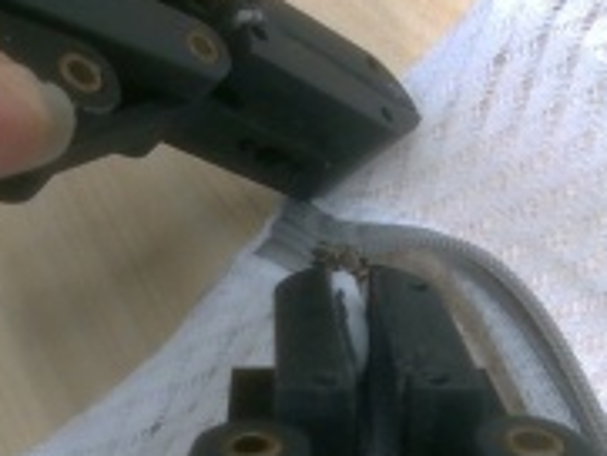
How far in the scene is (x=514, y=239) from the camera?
125 millimetres

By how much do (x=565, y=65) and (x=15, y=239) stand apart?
0.123 metres

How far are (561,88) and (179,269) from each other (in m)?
0.080

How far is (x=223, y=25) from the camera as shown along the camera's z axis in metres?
0.103

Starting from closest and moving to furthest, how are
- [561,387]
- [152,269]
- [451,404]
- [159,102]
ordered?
[451,404] → [159,102] → [561,387] → [152,269]

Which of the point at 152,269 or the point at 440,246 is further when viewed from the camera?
the point at 152,269

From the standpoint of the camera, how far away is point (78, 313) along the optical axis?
155 millimetres

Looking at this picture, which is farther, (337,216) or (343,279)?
(337,216)

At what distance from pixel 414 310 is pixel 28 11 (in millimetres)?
55

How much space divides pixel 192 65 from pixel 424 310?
0.137 ft

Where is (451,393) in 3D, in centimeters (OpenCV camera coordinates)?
(1.5, 1.7, 7.2)

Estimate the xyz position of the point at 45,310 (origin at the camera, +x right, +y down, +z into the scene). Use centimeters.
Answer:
(-5.7, 1.8, 15.9)

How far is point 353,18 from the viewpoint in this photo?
158 mm

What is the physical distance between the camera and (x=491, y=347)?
104mm

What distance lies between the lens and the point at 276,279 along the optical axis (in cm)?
11.9

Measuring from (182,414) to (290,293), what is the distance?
48mm

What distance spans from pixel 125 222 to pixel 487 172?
0.077 meters

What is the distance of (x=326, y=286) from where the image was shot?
9.6cm

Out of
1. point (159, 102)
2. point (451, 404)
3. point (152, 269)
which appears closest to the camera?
point (451, 404)

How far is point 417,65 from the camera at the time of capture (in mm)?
144

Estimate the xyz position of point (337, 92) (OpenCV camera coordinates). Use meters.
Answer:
(0.005, -0.020, 0.113)

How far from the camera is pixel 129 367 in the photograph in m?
0.146

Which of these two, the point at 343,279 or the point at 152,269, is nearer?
the point at 343,279
